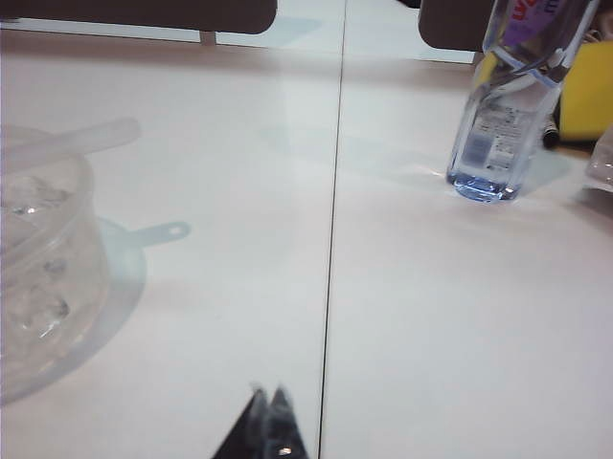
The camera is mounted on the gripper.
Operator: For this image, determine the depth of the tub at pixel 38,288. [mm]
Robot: The camera is 211 mm from the tub at pixel 38,288.
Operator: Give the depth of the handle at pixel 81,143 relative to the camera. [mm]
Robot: 400 mm from the camera.
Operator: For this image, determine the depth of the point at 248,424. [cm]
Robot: Looks like 8.4 cm.
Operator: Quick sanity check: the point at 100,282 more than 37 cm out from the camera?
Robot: no
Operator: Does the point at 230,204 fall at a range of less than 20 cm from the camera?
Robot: no
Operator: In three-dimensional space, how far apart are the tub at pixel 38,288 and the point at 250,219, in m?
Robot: Around 0.148 m.
